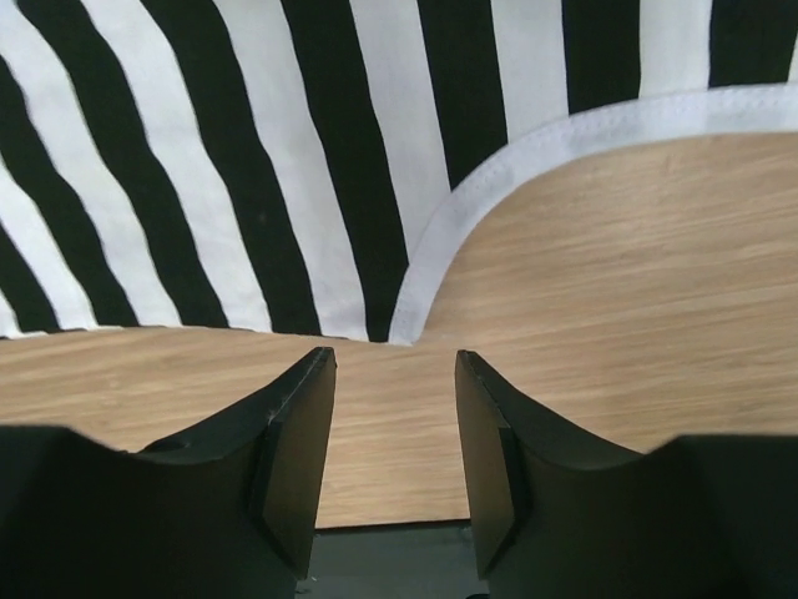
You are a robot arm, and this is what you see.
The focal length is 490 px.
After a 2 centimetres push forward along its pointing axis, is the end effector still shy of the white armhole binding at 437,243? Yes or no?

yes

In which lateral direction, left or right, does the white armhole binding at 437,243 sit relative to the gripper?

right

